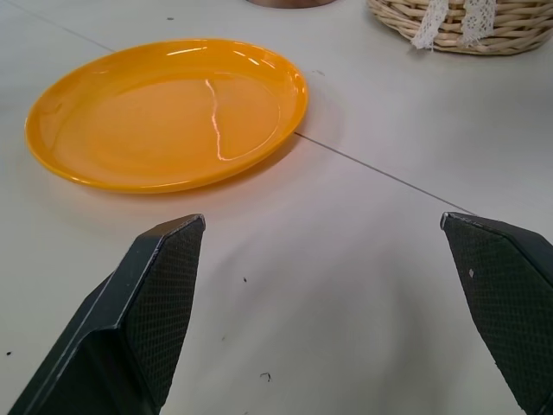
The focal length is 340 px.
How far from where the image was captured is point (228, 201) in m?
0.206

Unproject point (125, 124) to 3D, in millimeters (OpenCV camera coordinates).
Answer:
(-111, -62, 257)

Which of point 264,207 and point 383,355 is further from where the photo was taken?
point 264,207

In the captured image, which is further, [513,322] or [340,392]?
[340,392]

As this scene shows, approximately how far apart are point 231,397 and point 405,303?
86mm

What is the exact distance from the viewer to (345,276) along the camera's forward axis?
168 mm

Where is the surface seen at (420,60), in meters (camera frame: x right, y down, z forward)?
(0.146, -0.144, 0.334)

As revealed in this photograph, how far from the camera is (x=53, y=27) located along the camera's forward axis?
41.8 cm

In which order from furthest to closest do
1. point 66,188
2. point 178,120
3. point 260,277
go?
point 178,120 → point 66,188 → point 260,277

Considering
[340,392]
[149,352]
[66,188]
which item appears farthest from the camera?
[66,188]

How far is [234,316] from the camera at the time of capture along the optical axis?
0.156 m

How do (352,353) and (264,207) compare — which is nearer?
(352,353)

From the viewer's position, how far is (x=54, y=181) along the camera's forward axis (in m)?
0.219

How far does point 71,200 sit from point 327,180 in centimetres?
15.9

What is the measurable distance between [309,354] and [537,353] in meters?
0.092

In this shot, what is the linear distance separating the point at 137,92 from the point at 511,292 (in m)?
0.296

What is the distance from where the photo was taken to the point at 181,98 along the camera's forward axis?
282 mm

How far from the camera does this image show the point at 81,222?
195mm

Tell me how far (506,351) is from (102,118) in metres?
0.282

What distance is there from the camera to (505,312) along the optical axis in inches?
2.91

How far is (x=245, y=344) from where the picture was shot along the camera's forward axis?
14.7cm

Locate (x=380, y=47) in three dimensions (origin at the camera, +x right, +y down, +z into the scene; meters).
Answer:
(0.114, -0.168, 0.357)

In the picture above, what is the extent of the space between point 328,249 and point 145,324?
128 mm
